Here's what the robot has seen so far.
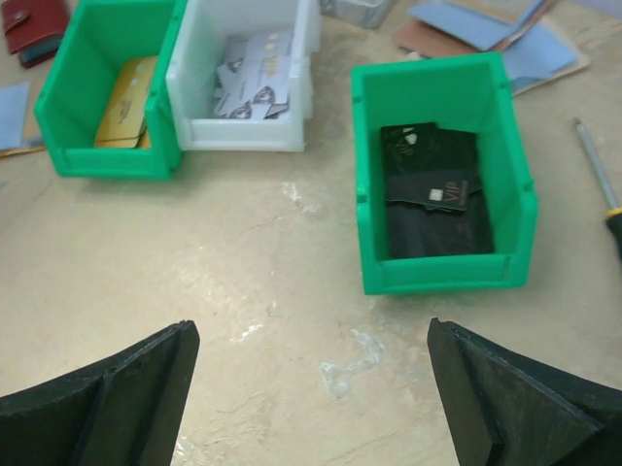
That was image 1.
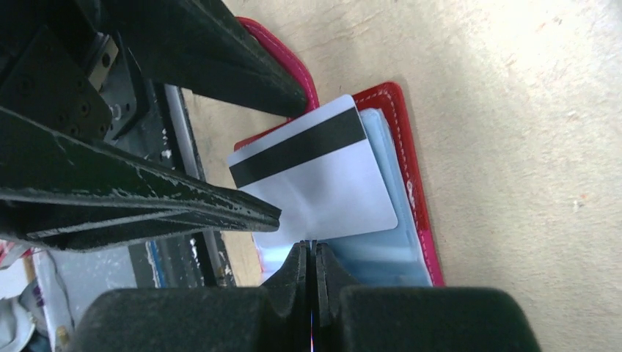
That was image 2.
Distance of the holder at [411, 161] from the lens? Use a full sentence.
The camera sees the holder at [411, 161] at a depth of 12.1 cm.
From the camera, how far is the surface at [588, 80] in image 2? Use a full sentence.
In camera coordinates, the surface at [588, 80] in image 2 has a depth of 8.9 cm.
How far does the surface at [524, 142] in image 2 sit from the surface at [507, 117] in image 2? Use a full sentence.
distance from the surface at [507, 117] in image 2 to the surface at [524, 142] in image 2 is roughly 1.0 cm
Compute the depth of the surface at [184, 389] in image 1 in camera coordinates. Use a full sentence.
The distance from the camera to the surface at [184, 389] in image 1 is 13.3 cm.
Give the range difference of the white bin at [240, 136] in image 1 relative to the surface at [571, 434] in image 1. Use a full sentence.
Measured from the camera, the white bin at [240, 136] in image 1 sits behind the surface at [571, 434] in image 1 by 32.7 cm.
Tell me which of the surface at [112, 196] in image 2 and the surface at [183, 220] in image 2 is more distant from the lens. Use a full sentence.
Checking the surface at [112, 196] in image 2 against the surface at [183, 220] in image 2, the farther from the camera turns out to be the surface at [183, 220] in image 2.
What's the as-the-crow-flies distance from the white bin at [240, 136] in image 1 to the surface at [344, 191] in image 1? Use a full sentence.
As the crow flies, the white bin at [240, 136] in image 1 to the surface at [344, 191] in image 1 is 10.9 cm.
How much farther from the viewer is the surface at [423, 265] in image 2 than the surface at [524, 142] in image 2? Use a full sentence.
The camera's distance to the surface at [423, 265] in image 2 is greater than its distance to the surface at [524, 142] in image 2 by 2.0 cm.
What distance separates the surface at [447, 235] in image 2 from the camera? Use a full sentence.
The z-distance from the camera to the surface at [447, 235] in image 2 is 11.8 cm.
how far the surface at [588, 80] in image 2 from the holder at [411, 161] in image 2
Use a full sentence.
Measured in 3D, the distance from the surface at [588, 80] in image 2 to the holder at [411, 161] in image 2 is 5.6 cm.
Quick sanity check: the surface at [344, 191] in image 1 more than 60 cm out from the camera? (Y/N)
N
